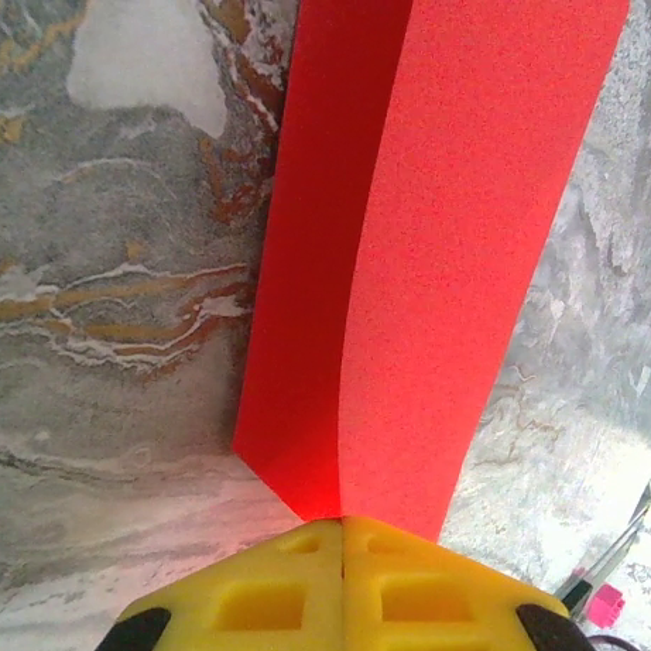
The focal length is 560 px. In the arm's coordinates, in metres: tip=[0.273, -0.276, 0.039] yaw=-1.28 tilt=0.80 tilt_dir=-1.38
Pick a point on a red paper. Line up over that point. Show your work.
Red paper: pixel (437, 240)
Where the gripper would land: (244, 473)
Error right in the image ≈ 0.028 m
Error up in the image ≈ 0.046 m
Image right, in the arm's axes = (cos(yaw), sin(yaw)) = (cos(-1.28), sin(-1.28)) = (0.287, -0.958)
Image up, in the arm's axes = (-sin(yaw), cos(yaw)) = (0.958, 0.287)
Move = error right · image right + error up · image up = 0.028 · (0.287, -0.958) + 0.046 · (0.958, 0.287) = (0.052, -0.014) m
Target = tip + move = (0.273, -0.276) + (0.052, -0.014) = (0.325, -0.290) m
Length of the move = √(0.052² + (-0.014)²) = 0.054 m
Lined up before moving (within 0.02 m)? 0.054 ≥ 0.02, so no
